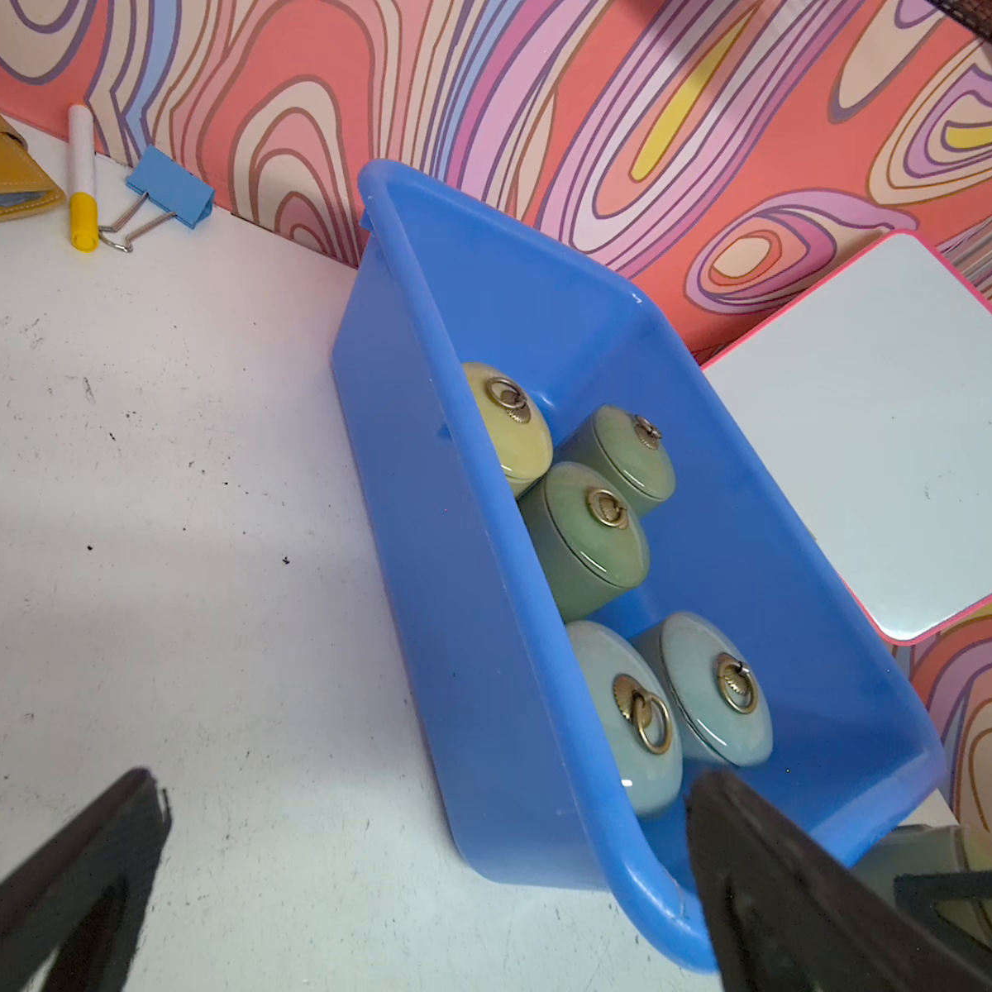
Query: Which way is the tea canister at x=622, y=684 from the fingertips, left or right, and how far?
Result: Something like 3.4 inches to the right.
Query: Approach-axis distance from fingertips to the tea canister at x=622, y=684, please.
Result: I'd say 4.6 inches.
Query: Which way is the olive canister at x=589, y=539, left or right of the gripper jaws?
Result: That's right.
Query: how far do the fingers have to go forward to get to the olive canister at x=589, y=539
Result: Approx. 7.7 inches.
